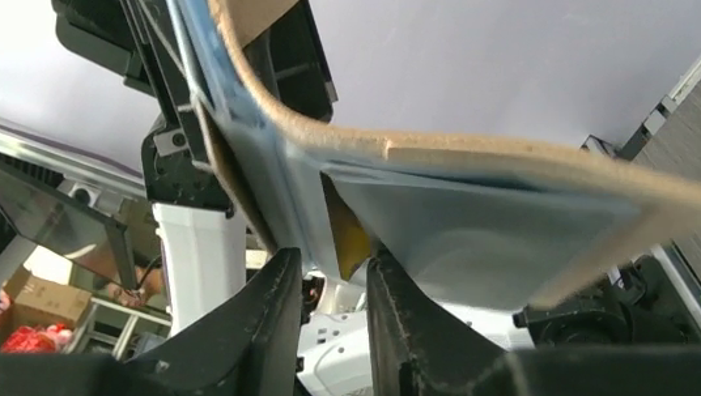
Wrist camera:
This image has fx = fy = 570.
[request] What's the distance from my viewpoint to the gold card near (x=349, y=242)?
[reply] 14.3 cm.
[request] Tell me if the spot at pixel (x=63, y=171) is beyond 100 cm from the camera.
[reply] No.
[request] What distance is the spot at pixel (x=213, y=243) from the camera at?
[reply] 38.2 cm.
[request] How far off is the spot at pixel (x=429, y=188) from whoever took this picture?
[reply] 11.1 cm.
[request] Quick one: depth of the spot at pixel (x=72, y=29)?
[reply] 30.3 cm.
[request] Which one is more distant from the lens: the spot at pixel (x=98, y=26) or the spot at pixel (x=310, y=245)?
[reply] The spot at pixel (x=98, y=26).
